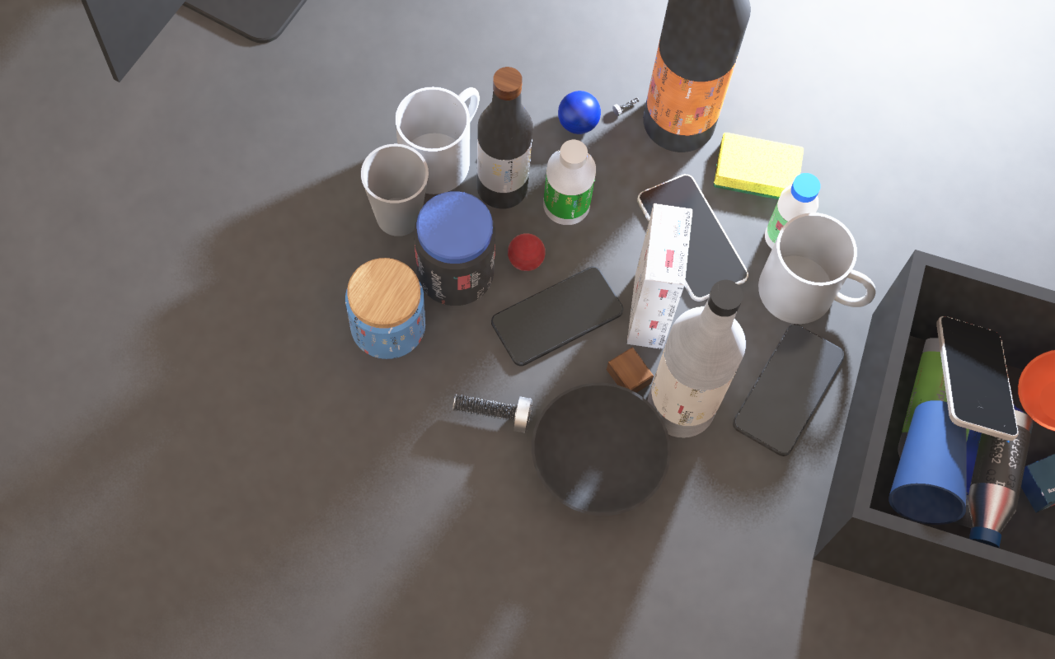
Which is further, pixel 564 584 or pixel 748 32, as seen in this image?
pixel 748 32

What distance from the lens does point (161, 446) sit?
61.49 inches

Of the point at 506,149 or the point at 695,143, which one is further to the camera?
the point at 695,143

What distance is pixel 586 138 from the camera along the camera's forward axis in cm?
173.0

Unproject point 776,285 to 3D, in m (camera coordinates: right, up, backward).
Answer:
(0.274, 0.049, -1.598)

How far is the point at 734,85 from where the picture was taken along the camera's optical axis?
1.767 meters

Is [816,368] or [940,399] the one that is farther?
[816,368]

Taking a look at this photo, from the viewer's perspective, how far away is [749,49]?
1.788 metres

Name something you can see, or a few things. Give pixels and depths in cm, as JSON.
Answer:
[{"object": "phone", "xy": [556, 315], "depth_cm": 163.0}, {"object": "cup", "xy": [396, 183], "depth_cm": 166.0}]

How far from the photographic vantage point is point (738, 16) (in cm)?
150.7

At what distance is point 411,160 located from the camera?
1613 millimetres

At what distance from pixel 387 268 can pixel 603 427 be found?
0.959ft

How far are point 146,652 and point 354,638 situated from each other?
0.692 ft

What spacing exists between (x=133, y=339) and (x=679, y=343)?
617 mm

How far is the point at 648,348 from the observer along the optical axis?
1629 millimetres

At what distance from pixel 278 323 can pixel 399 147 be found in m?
0.239

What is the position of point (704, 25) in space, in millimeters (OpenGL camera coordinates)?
(184, 315, -1503)

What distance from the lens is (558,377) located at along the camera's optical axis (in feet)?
5.284
